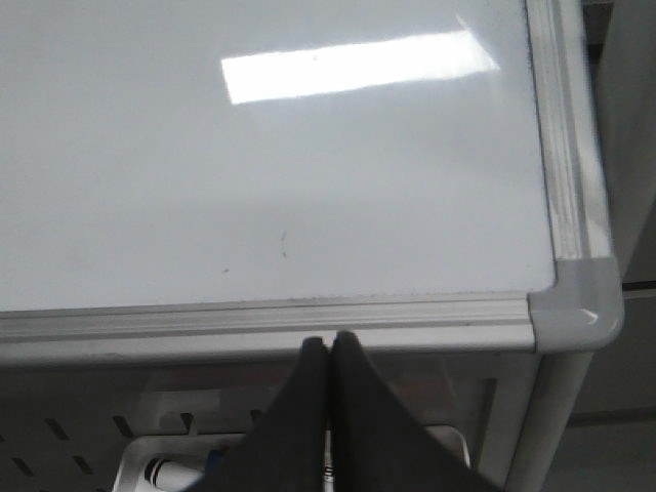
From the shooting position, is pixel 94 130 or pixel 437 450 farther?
pixel 94 130

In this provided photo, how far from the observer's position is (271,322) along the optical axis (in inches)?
6.85

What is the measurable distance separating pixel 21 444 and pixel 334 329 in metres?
0.22

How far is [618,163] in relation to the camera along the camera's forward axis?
17.9cm

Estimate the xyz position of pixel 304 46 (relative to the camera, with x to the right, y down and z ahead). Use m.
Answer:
(-0.010, -0.070, 0.188)

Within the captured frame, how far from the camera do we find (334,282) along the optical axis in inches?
6.82

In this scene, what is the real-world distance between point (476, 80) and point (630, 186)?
0.07 metres

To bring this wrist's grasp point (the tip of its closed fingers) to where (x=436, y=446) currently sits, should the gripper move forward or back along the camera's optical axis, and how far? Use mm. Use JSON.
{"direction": "back", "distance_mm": 46}

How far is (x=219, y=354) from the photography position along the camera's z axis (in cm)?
17.3

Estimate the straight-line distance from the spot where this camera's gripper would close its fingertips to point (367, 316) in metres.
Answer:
0.06

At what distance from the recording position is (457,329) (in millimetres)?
169

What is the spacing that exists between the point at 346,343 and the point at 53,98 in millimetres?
151

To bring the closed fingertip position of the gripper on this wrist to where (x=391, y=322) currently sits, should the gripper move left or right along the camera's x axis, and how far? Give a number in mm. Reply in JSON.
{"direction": "right", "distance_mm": 19}

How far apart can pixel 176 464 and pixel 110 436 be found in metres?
0.04

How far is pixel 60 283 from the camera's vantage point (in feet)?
0.57

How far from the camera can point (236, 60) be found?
188mm

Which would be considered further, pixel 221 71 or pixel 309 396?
pixel 221 71

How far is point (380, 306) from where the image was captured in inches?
6.80

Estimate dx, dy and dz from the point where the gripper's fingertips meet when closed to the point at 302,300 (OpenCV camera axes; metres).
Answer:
(-0.011, -0.009, 0.058)

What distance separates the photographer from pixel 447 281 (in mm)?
174

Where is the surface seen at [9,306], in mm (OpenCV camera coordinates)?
(-111, 25, 175)

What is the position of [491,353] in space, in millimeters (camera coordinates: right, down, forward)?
(54, 40, 169)

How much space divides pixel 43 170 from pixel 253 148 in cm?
7.6

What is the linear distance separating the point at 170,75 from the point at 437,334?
0.13m
